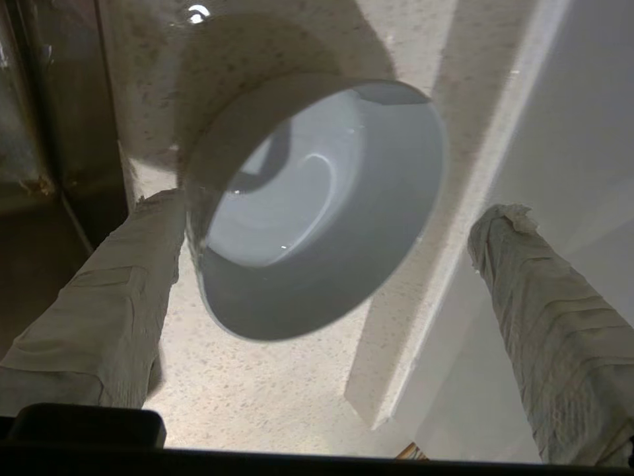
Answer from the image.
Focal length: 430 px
please estimate depth for the pale blue-grey bowl near (296, 198)
Answer in millimeters. No need to be exact.
218 mm.
What's the straight distance from the point at (296, 288) over to the point at (306, 162)? Answer in millimeters. No need to be exact.
64 mm.
Estimate depth: the point at (306, 162). Answer in millimeters. No need to be exact.
210 mm.
Say the depth of the point at (251, 316). Answer in millimeters. No need to be exact.
194 mm.
Depth to the point at (363, 260), please. Answer in millimeters. No need to be exact.
224 mm.
Which has the larger distance to the camera, the point at (298, 199) or the point at (211, 119)?
The point at (298, 199).
